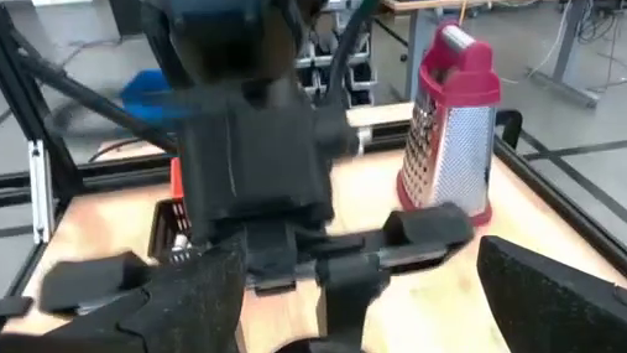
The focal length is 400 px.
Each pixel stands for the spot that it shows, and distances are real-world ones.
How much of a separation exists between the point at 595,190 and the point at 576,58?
1.334m

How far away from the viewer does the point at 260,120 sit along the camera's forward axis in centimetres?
17.9

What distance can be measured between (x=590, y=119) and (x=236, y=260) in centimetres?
300.9

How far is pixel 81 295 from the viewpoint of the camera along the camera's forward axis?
0.165 metres

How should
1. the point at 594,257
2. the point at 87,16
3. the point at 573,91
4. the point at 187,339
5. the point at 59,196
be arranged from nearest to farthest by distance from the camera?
the point at 187,339
the point at 594,257
the point at 59,196
the point at 573,91
the point at 87,16

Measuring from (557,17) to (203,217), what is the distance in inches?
207.81

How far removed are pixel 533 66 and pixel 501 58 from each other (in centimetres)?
28.6

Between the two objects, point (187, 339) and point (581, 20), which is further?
point (581, 20)

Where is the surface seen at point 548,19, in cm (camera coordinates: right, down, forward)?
(256.1, -171.2, 432.9)

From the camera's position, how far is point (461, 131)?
19.15 inches

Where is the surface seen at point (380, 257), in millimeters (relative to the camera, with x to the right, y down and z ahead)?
(31, 37, 183)

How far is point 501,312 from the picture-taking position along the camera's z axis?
93mm

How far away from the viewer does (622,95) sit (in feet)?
8.998

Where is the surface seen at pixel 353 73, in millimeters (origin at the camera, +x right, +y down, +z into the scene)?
(232, -600, 2361)

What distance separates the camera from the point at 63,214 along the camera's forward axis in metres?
0.644

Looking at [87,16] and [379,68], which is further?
[87,16]

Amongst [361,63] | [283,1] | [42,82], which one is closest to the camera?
[283,1]

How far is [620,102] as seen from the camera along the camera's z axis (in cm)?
267.6

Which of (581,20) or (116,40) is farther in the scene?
(116,40)

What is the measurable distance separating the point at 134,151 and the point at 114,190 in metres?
0.107

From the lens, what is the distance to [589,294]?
0.069m

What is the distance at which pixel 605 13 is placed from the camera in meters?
2.596

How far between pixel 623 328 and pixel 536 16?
534.4 centimetres
